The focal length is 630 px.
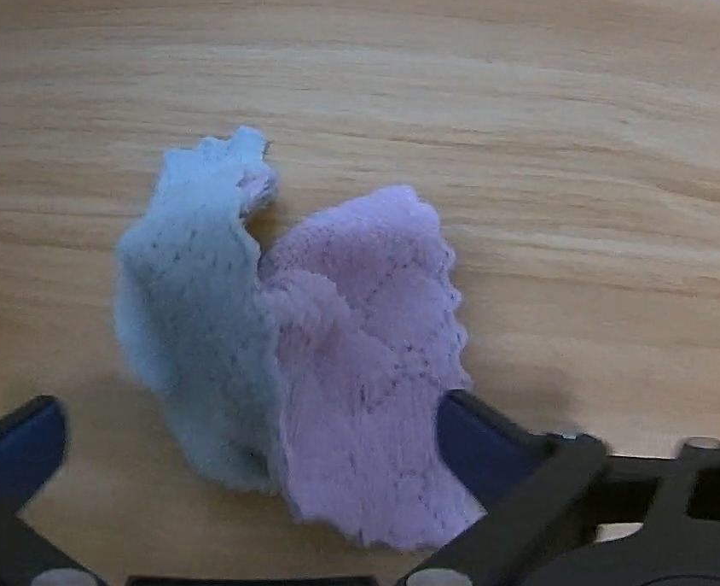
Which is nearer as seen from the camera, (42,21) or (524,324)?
(524,324)

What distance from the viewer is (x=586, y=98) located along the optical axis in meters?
0.251

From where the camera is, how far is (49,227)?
217 millimetres

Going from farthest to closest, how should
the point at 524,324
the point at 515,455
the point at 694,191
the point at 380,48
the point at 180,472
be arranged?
the point at 380,48
the point at 694,191
the point at 524,324
the point at 180,472
the point at 515,455

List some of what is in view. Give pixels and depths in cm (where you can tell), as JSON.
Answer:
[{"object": "crumpled cloth", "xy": [304, 339]}, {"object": "wooden table", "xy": [517, 91], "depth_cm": 25.1}]

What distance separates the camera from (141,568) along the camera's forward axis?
0.159m

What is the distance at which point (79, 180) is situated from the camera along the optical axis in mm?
228

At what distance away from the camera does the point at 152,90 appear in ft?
0.827

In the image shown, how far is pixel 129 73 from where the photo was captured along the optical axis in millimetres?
258

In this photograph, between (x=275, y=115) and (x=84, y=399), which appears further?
(x=275, y=115)

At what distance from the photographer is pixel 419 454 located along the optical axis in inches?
5.96

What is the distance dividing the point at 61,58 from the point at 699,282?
293mm

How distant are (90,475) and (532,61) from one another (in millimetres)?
239

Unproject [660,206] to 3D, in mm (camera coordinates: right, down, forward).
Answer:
(118, -31, 224)

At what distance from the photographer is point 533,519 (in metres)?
0.073

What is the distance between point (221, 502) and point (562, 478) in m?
0.115

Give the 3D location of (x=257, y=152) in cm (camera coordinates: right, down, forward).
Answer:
(-3.7, -5.1, 22.4)

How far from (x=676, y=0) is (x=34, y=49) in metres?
0.340
